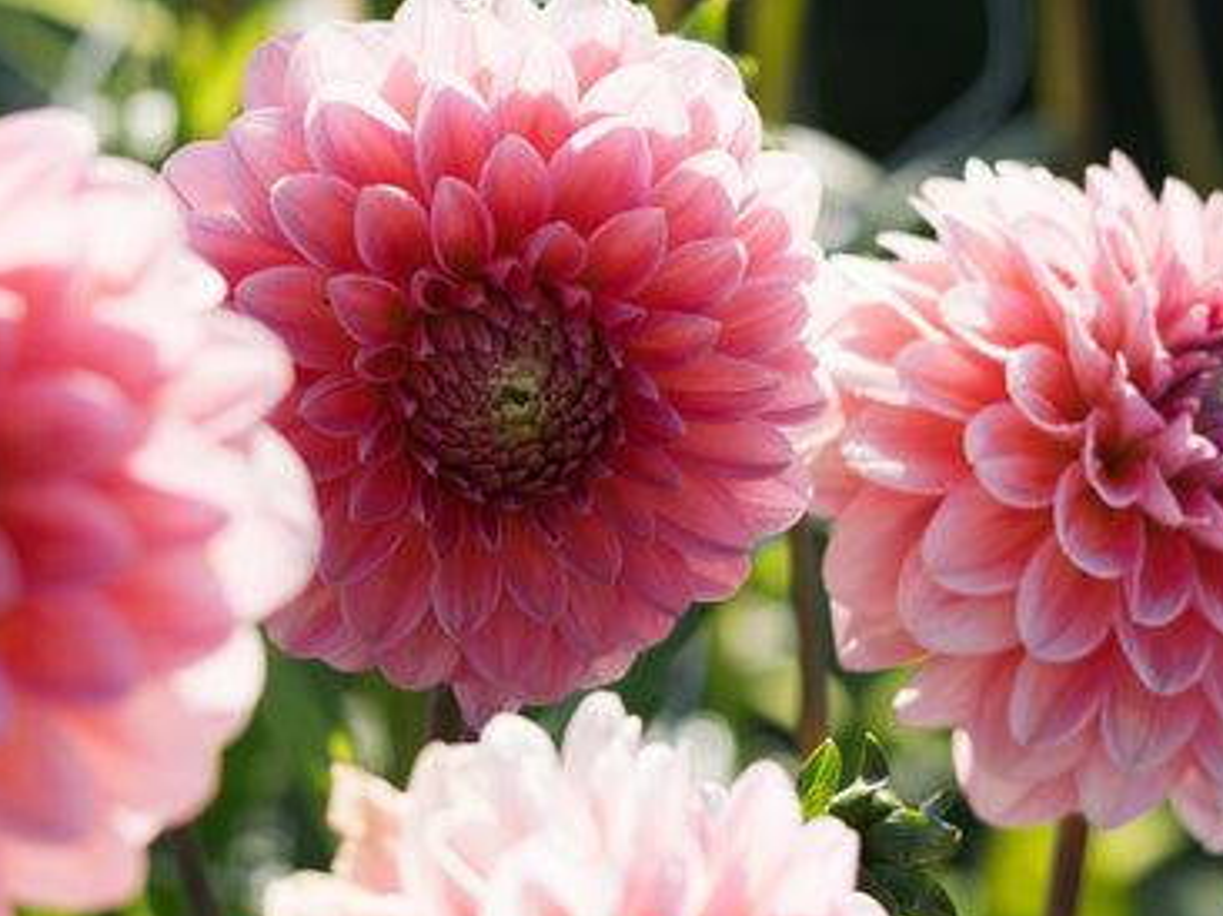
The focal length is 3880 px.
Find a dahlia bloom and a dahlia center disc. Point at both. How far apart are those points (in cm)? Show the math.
Dahlia bloom: pixel (516, 329), depth ≈ 52.6 cm
Dahlia center disc: pixel (512, 396), depth ≈ 52.3 cm
Offset in the image plane ≈ 0.9 cm
Depth offset = 52.6 - 52.3 = 0.3 cm
Straight-line distance = √(offset in the image plane² + depth offset²) = √(0.9² + 0.3²) = 0.9 cm
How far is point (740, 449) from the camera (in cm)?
52.2
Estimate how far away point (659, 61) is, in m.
0.527
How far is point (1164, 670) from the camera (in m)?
0.533
